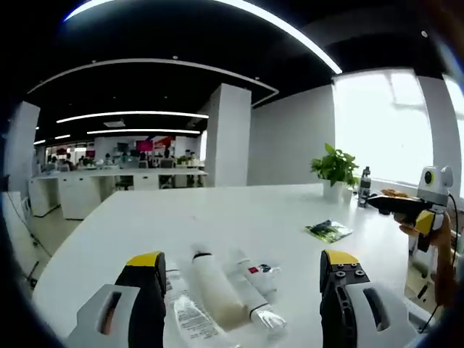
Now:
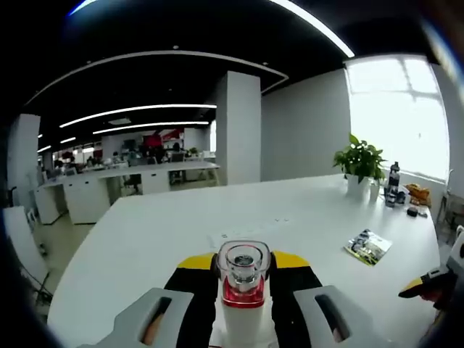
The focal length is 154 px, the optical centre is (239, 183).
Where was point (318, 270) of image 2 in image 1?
[279, 241]
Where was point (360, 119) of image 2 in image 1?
[344, 133]
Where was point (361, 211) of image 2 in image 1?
[334, 210]
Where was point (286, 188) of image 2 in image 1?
[265, 191]
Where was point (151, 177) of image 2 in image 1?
[143, 179]
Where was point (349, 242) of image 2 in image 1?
[311, 226]
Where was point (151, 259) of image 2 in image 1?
[146, 229]
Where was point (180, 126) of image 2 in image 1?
[172, 134]
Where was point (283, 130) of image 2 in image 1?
[271, 142]
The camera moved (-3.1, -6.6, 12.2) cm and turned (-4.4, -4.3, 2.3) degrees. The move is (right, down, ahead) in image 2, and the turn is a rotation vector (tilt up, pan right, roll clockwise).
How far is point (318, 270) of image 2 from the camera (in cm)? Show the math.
Match in image 1: (279, 241)
Lens distortion: too large to triangulate
Estimated depth ≈ 26.5 cm
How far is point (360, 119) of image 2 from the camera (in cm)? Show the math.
Match in image 1: (344, 133)
Lens distortion: too large to triangulate
Estimated depth ≈ 164.1 cm
